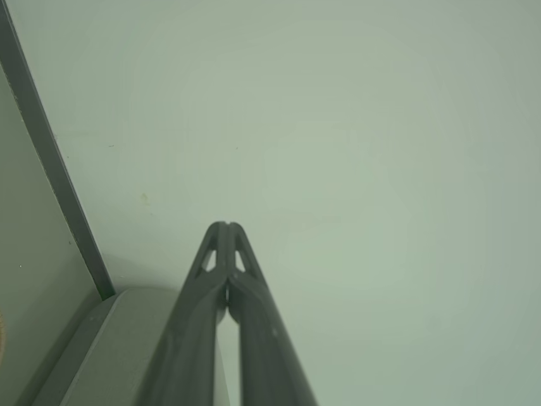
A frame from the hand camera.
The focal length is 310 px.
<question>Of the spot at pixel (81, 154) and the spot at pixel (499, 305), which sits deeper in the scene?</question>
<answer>the spot at pixel (499, 305)</answer>
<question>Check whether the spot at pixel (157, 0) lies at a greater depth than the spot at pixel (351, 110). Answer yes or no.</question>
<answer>no</answer>
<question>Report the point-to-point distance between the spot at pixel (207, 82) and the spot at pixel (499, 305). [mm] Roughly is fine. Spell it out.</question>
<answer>eight hundred three millimetres</answer>
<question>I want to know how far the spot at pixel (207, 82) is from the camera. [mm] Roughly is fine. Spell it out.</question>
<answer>five hundred forty-five millimetres</answer>
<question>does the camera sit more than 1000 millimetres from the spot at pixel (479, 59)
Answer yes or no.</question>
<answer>no</answer>
